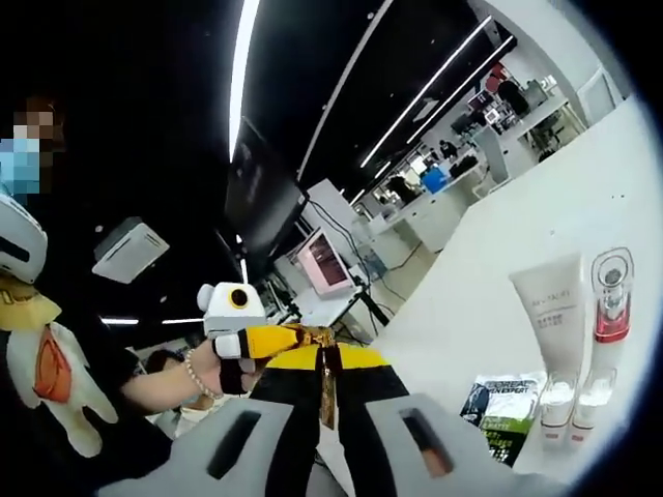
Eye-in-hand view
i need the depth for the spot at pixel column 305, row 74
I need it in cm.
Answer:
198.5 cm
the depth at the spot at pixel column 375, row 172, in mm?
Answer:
5317 mm
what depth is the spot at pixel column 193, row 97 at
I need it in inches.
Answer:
53.7 in
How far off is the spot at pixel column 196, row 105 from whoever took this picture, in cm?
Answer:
146.5 cm
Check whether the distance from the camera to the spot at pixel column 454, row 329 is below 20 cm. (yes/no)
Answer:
no
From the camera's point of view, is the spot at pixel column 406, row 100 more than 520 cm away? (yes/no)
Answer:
no
